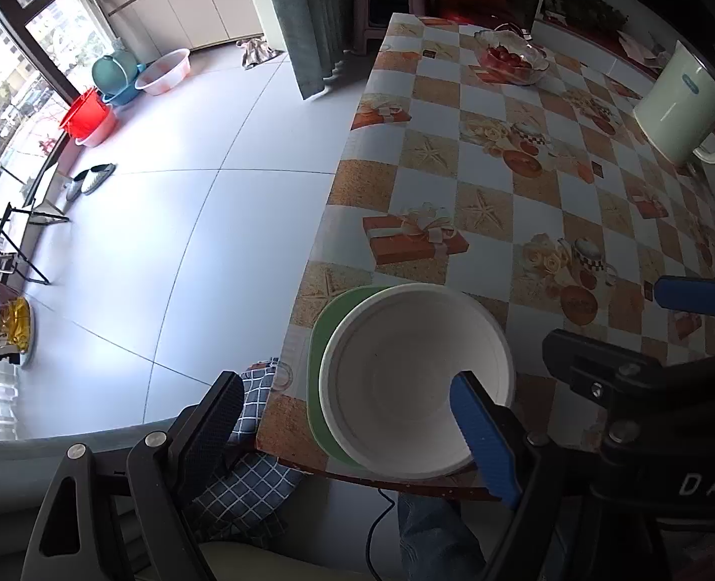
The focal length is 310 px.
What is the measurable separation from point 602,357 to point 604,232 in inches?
12.40

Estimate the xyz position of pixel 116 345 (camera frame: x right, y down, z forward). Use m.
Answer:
(-0.854, 0.197, 0.840)

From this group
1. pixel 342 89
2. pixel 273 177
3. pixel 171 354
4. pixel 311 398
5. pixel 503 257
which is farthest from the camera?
pixel 342 89

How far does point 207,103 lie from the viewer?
1161mm

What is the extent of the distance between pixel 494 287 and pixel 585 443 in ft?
0.628

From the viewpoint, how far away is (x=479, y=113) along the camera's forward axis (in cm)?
33.4

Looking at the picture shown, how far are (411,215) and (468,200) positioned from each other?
0.066 metres

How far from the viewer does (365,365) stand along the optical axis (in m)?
0.215

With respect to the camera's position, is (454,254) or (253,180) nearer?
(454,254)

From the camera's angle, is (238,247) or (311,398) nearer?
(311,398)

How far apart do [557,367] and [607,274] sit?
0.273 meters

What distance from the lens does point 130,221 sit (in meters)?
0.983

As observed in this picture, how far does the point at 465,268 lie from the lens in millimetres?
277

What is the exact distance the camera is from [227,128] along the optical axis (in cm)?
108.0

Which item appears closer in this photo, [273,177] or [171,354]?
[171,354]

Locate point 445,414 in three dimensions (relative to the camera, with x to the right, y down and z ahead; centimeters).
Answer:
(6.6, 9.2, 21.0)

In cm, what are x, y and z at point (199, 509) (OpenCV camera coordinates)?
(-38.0, 53.6, 53.8)

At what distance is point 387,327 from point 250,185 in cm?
94.0

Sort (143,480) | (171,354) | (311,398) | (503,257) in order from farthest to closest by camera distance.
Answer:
1. (171,354)
2. (503,257)
3. (311,398)
4. (143,480)

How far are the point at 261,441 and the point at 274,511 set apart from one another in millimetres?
641

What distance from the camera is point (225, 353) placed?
0.816m

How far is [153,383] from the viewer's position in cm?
79.9

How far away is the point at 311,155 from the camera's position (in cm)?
99.5
